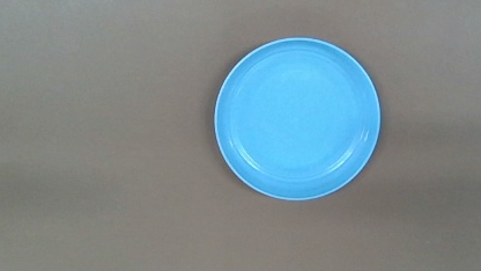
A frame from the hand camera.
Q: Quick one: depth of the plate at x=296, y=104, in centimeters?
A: The depth is 54.3 cm.
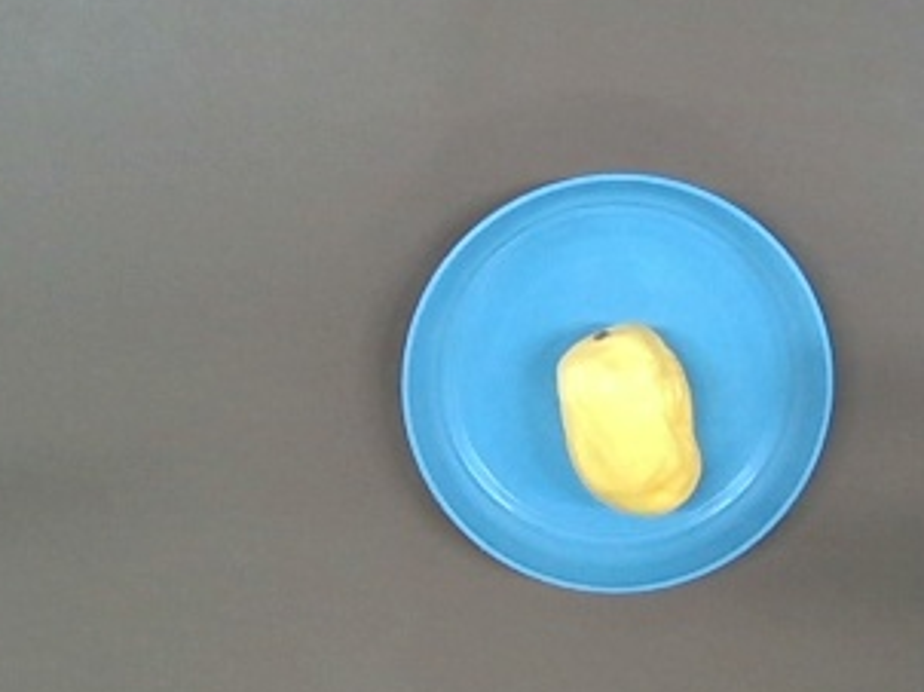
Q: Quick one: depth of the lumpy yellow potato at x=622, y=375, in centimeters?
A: The depth is 51.9 cm.
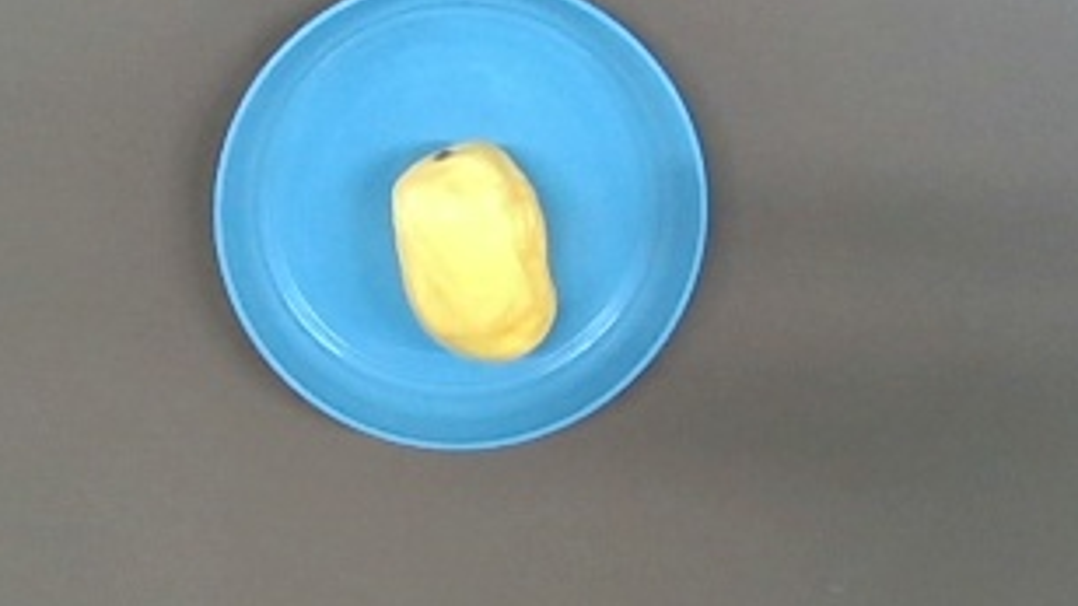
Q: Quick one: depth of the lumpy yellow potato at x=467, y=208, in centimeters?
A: The depth is 51.8 cm.
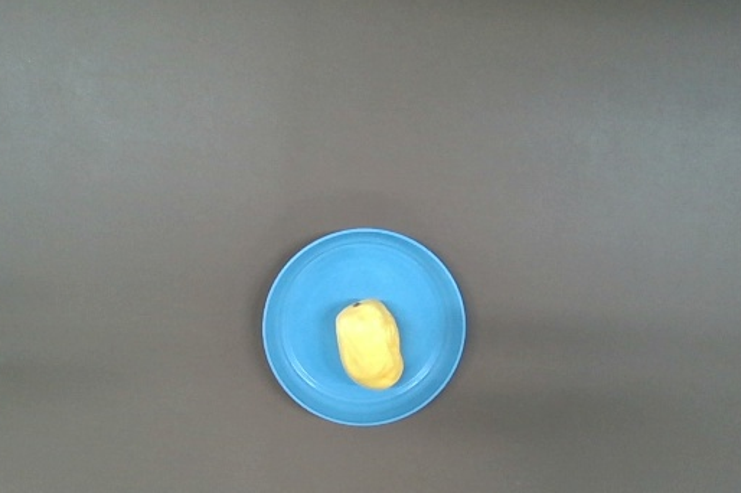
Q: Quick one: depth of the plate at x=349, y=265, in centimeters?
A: The depth is 54.5 cm.
